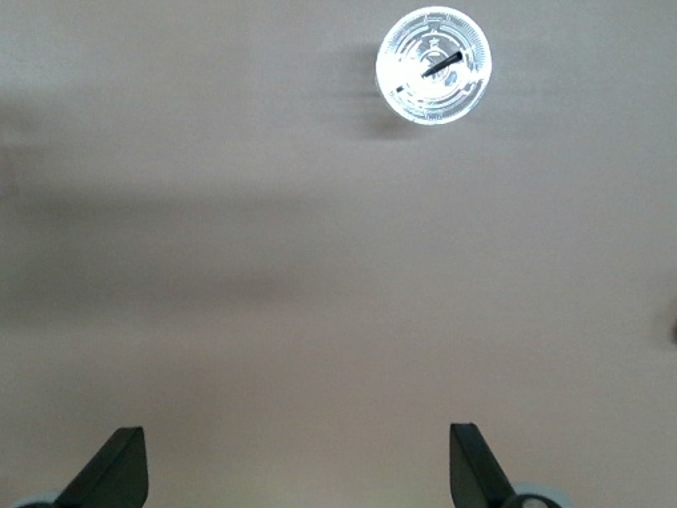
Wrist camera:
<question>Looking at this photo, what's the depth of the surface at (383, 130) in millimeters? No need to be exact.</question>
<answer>589 millimeters</answer>
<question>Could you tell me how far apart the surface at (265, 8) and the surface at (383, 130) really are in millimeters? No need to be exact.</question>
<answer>185 millimeters</answer>
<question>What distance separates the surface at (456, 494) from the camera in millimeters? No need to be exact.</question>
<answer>142 millimeters</answer>
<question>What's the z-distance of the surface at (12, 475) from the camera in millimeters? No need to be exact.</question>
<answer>716 millimeters</answer>
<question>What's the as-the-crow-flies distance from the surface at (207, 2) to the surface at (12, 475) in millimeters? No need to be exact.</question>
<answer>684 millimeters</answer>
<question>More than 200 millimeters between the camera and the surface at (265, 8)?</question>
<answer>yes</answer>
